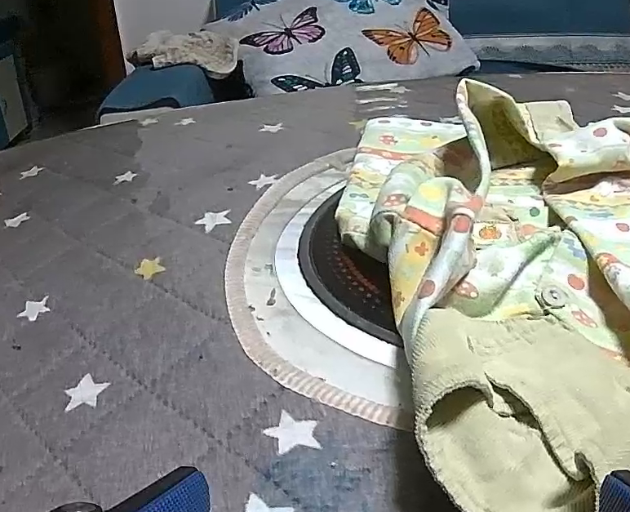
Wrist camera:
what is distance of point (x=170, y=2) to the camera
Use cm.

Approx. 189.4 centimeters.

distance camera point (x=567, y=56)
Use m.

Approx. 1.824 meters.

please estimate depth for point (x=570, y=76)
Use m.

Approx. 0.618 meters.

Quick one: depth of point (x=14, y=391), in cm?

Approx. 27.2 centimeters.

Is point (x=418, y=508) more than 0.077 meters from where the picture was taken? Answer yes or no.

Yes.

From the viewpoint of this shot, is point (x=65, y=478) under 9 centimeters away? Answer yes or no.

No.

